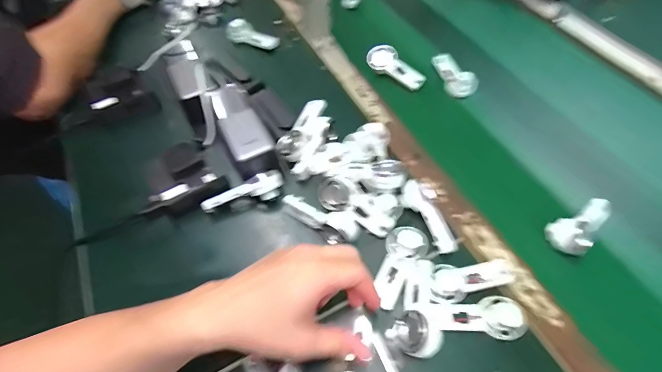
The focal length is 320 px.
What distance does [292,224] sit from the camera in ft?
1.284

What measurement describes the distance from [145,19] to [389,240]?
595 mm

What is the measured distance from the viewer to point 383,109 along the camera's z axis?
492 millimetres

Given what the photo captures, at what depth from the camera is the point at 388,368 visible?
314 mm

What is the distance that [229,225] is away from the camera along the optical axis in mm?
405

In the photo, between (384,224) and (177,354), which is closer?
(177,354)

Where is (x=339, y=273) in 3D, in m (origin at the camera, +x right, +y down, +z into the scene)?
(0.007, 0.070, 0.260)

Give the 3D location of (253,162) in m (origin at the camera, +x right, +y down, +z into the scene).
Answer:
(-0.094, -0.029, 0.391)

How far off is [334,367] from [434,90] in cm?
41.9

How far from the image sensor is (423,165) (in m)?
0.444

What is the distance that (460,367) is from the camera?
0.308 metres

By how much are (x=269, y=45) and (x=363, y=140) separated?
0.280 metres

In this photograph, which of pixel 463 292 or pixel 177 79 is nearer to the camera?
pixel 463 292

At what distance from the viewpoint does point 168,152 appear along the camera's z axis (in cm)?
40.5

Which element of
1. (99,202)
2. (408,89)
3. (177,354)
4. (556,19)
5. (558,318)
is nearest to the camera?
(177,354)

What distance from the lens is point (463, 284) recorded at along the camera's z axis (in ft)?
1.122

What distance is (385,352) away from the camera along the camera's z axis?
0.319 m

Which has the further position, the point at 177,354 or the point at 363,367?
the point at 363,367

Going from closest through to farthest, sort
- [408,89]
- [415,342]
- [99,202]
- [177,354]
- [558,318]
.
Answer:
[177,354] → [415,342] → [558,318] → [99,202] → [408,89]

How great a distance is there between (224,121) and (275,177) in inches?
4.11

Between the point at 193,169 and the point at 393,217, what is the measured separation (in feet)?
0.804

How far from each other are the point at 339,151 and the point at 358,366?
235 mm

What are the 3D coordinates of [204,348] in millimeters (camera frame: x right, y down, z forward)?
(-95, 121, 242)
